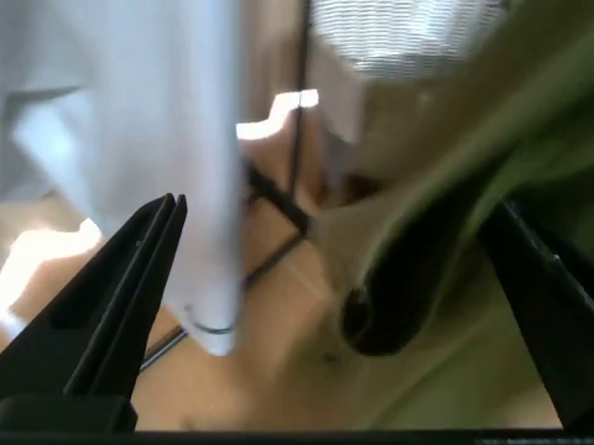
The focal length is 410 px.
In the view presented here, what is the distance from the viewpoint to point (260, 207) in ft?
3.062

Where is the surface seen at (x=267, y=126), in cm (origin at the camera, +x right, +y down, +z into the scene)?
(-7.6, -24.7, 103.1)

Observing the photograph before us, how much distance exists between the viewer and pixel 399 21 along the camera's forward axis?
0.723 m

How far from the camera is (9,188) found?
46.0 centimetres

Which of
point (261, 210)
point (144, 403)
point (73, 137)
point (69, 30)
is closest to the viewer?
point (69, 30)

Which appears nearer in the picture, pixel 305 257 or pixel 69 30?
pixel 69 30

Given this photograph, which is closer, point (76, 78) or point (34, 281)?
point (76, 78)

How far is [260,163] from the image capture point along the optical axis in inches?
38.97

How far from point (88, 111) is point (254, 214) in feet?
1.953

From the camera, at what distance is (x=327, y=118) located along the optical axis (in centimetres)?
64.7

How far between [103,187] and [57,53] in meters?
0.141

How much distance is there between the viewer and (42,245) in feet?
2.679

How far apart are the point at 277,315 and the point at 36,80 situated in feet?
1.948

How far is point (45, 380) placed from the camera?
0.090 metres

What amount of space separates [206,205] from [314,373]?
525mm

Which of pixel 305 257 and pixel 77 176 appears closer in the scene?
pixel 77 176

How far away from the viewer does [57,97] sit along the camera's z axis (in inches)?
13.33

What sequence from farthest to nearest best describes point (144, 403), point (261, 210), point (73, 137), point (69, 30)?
point (261, 210)
point (144, 403)
point (73, 137)
point (69, 30)

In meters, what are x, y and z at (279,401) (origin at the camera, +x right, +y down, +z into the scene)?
(-0.033, 0.319, 0.719)

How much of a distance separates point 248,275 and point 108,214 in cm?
44.3

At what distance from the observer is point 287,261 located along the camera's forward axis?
0.867 meters

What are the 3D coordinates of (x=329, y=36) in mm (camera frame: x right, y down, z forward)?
(57, -330, 708)

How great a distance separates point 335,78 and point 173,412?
0.611 metres
